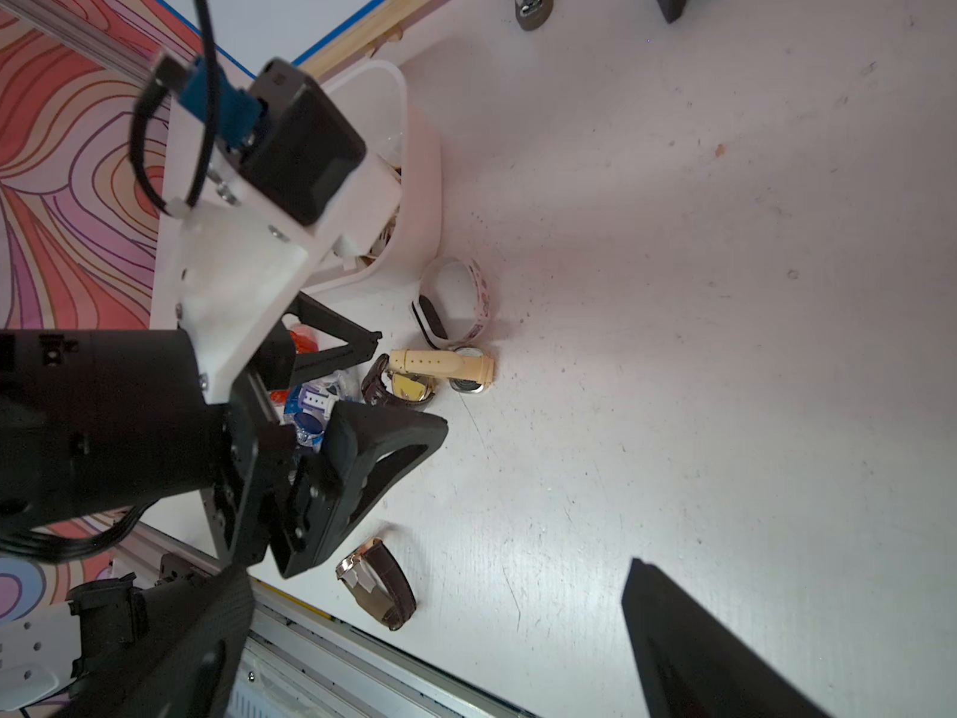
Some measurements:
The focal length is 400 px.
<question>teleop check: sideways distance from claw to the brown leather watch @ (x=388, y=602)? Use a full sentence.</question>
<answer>Taken left-right from the claw, the brown leather watch @ (x=388, y=602) is located 1.9 in left.</answer>
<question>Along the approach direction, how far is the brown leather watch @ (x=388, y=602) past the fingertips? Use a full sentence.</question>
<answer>Along the gripper's pointing direction, the brown leather watch @ (x=388, y=602) lies ahead of the fingertips by 5.7 in.</answer>
